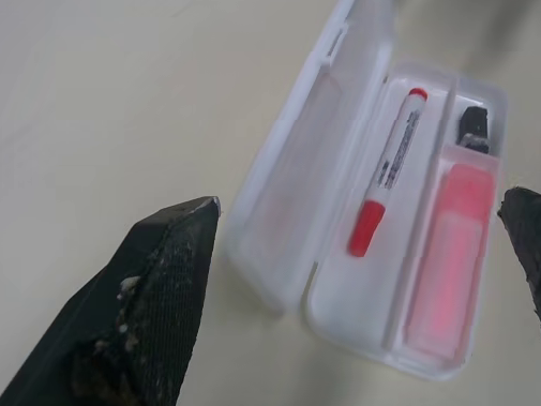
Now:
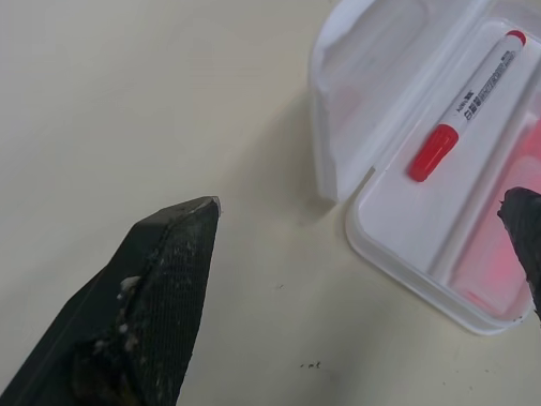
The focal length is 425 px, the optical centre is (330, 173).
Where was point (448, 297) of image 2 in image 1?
[402, 357]
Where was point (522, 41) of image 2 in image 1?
[423, 97]
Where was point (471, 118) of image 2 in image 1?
[392, 186]
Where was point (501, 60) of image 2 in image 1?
[408, 122]
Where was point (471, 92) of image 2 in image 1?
[387, 161]
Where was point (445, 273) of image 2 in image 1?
[396, 336]
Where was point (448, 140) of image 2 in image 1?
[375, 214]
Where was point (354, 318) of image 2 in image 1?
[328, 398]
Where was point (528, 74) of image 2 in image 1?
[435, 127]
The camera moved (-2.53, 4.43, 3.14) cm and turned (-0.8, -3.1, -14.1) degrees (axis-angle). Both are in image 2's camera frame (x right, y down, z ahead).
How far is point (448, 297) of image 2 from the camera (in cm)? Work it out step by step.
In image 1: (402, 357)
Lens distortion: small
Without the rotation = (402, 357) rotated by (0.8, 3.1, 14.1) degrees = (379, 366)
Parallax in x = 379 − 448 = -69 px
Pixels from centre = 379 − 330 = 49 px
Depth = (focal length × move right − pixels from centre × move ahead) ÷ parallax = (425 × (-2.53) − 49 × 3.14) ÷ (-69) = (-1075.25 − 153.86) ÷ (-69) = -1229.11 ÷ (-69) = 17.8 cm
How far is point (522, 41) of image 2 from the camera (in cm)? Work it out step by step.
In image 1: (423, 97)
Lens distortion: small
Without the rotation = (423, 97) rotated by (0.8, 3.1, 14.1) degrees = (464, 118)
Parallax in y = 118 − 41 = 77 px
Pixels from centre = 118 − 173 = -55 px
Depth = (focal length × move down − pixels from centre × move ahead) ÷ parallax = (425 × 4.43 − (-55) × 3.14) ÷ 77 = (1882.75 − (-172.7)) ÷ 77 = 2055.45 ÷ 77 = 26.7 cm
